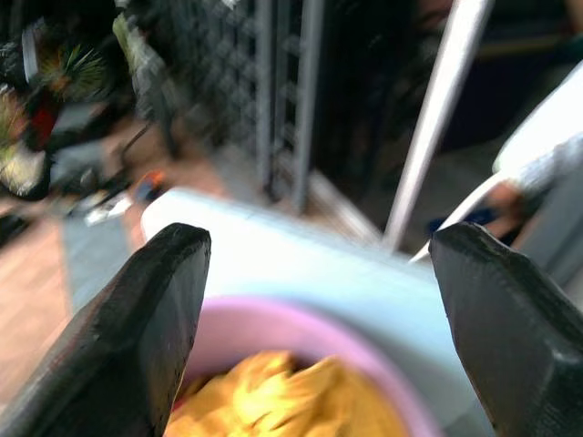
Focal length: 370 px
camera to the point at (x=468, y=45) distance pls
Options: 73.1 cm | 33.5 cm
73.1 cm
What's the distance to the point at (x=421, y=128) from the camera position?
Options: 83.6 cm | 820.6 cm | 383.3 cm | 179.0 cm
83.6 cm
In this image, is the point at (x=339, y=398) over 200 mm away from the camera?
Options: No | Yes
Yes
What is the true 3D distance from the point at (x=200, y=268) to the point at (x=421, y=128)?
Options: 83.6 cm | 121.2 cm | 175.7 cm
83.6 cm
